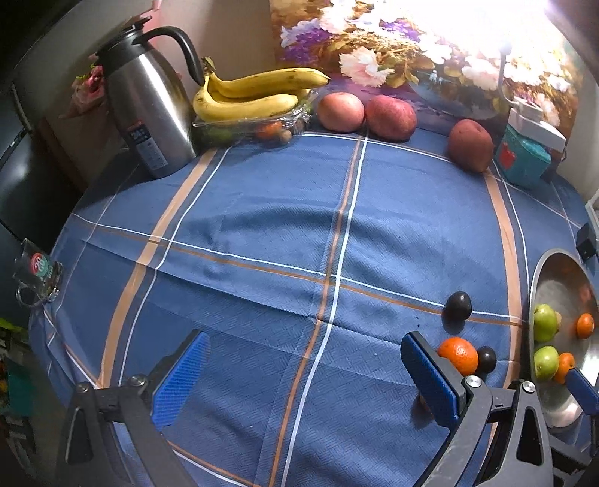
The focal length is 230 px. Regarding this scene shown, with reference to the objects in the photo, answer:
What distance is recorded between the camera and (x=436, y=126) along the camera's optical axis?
29.8 cm

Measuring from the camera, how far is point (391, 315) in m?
0.187

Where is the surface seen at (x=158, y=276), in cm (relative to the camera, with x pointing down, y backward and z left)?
(1.5, -22.7, 16.7)

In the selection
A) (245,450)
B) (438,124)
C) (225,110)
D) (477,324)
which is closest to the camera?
(245,450)

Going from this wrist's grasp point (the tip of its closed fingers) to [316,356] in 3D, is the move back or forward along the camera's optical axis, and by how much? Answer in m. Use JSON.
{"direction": "forward", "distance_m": 0.048}

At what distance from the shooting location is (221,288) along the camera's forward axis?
21.3 cm

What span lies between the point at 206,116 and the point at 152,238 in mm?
197

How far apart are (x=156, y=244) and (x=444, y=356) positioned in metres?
0.329

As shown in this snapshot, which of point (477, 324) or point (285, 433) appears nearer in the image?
point (285, 433)

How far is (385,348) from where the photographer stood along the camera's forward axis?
0.175 m

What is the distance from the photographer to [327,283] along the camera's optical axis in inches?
8.11

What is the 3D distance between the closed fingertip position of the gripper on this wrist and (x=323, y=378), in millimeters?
72

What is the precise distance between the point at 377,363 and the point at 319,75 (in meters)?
0.354

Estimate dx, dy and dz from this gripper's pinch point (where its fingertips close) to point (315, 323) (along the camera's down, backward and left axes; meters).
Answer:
(0.016, -0.060, -0.011)

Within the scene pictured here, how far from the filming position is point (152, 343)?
193 mm

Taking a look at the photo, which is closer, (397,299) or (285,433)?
(285,433)

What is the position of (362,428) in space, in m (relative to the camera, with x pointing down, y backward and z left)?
(0.133, -0.146, -0.048)

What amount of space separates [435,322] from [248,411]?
0.180 m

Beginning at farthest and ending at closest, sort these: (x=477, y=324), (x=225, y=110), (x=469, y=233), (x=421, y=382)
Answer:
(x=225, y=110) → (x=469, y=233) → (x=477, y=324) → (x=421, y=382)

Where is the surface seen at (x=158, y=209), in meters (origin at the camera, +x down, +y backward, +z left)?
(-0.077, -0.278, 0.209)

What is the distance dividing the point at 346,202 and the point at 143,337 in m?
0.271

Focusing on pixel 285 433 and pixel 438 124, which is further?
pixel 438 124

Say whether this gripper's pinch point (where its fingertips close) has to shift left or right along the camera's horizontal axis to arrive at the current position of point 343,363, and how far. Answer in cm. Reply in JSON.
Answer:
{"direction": "right", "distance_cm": 3.3}

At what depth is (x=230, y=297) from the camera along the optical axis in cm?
20.9

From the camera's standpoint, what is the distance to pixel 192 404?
6.44 inches

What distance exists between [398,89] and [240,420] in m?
0.479

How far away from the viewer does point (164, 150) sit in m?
0.280
